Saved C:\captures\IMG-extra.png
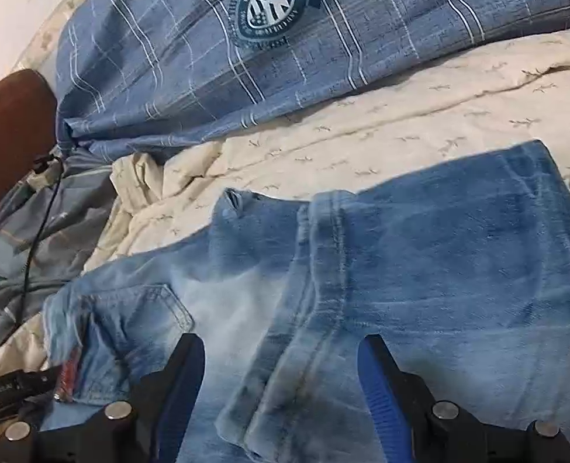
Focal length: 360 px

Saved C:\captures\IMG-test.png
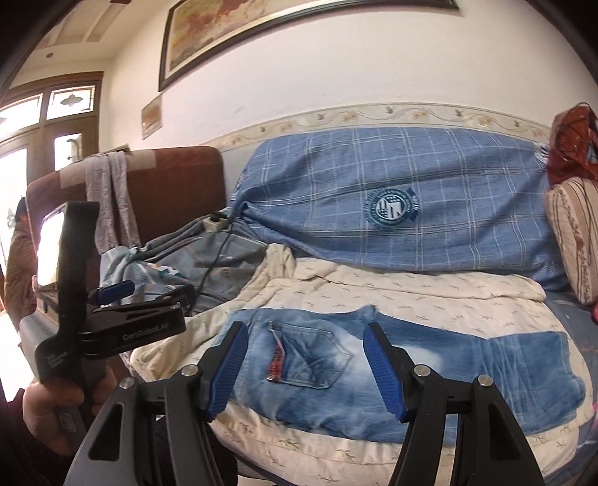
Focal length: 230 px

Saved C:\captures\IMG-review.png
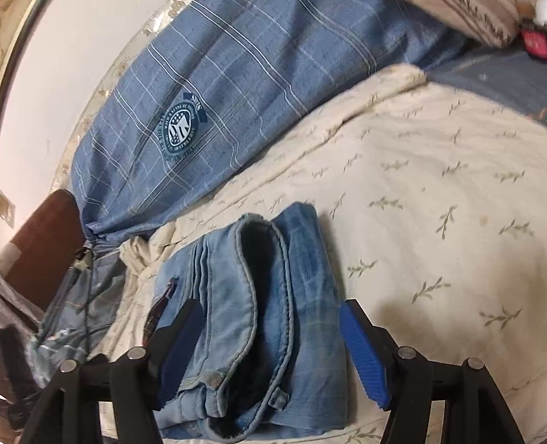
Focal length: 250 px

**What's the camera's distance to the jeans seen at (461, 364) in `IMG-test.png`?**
24.7 cm

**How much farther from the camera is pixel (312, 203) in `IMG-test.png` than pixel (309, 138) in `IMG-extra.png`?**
29.2 cm

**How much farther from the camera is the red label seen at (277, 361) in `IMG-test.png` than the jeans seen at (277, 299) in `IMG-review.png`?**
10.3 cm

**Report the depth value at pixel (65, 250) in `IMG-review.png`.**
85.0 cm

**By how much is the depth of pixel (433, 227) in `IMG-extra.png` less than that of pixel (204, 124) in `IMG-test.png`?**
92.6 cm

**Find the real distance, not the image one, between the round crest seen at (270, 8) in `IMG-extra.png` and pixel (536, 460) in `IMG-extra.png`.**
54.1 cm

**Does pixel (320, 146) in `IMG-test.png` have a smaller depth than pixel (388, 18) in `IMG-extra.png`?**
no

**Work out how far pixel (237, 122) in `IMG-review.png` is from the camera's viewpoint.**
48.6 cm

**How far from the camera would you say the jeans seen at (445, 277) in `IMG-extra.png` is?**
15.9 cm

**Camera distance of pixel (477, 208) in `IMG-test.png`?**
48.5 cm

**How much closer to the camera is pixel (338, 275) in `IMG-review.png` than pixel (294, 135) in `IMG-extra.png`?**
24.7 cm

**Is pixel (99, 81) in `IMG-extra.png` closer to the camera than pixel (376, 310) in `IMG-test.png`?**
no

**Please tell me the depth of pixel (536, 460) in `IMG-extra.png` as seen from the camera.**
5.2 cm

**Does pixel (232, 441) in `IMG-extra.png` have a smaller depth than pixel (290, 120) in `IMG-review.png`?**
yes

